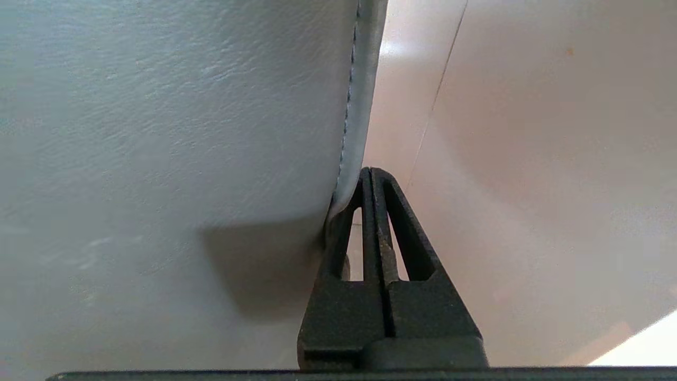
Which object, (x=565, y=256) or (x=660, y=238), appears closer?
(x=660, y=238)

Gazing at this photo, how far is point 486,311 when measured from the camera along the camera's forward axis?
0.372m

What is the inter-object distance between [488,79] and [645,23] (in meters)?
0.195

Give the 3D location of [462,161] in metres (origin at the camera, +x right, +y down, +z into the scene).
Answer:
(0.166, -0.042, 0.468)

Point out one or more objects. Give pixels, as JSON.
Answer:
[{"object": "backrest", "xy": [158, 132]}]

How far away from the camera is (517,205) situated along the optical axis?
13.11 inches

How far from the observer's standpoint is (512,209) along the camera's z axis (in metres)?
0.340

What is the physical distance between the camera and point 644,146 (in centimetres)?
20.8

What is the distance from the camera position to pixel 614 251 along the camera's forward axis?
0.726 ft

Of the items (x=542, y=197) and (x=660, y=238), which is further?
(x=542, y=197)

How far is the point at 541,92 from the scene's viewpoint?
0.312 m

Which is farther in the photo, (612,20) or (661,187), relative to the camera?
(612,20)

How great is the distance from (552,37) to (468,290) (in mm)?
285

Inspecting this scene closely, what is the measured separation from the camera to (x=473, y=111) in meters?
0.445

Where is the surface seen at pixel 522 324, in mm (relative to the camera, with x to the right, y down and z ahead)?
(165, 120, 309)

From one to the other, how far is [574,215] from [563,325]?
84mm

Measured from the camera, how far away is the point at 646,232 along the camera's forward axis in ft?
0.664

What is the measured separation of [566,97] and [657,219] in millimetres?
125
